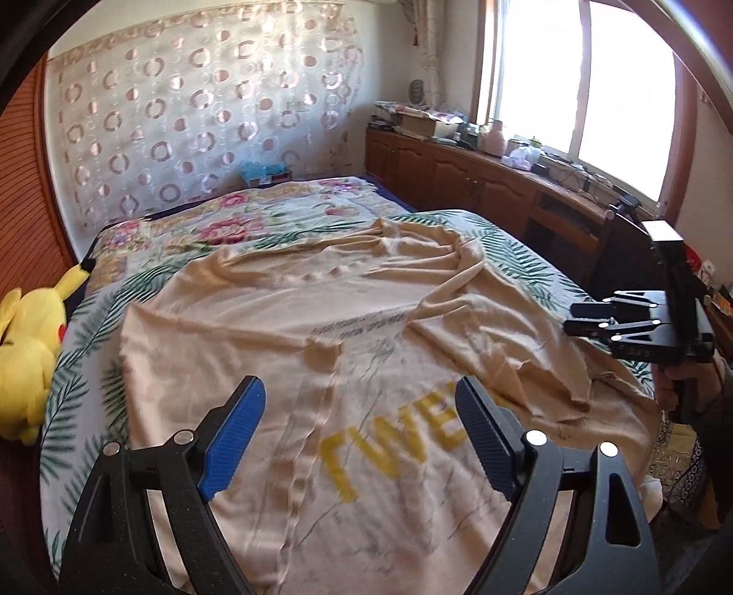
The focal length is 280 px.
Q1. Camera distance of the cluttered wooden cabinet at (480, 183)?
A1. roughly 1.29 m

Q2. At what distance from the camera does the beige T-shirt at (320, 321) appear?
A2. roughly 0.24 m

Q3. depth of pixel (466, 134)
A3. roughly 1.49 m

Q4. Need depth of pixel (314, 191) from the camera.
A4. roughly 1.26 m

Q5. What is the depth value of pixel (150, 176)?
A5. roughly 1.32 m

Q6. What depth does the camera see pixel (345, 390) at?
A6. roughly 0.19 m

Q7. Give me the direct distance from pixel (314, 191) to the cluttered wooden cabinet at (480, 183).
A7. roughly 0.86 m

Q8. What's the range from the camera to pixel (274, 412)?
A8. roughly 0.17 m

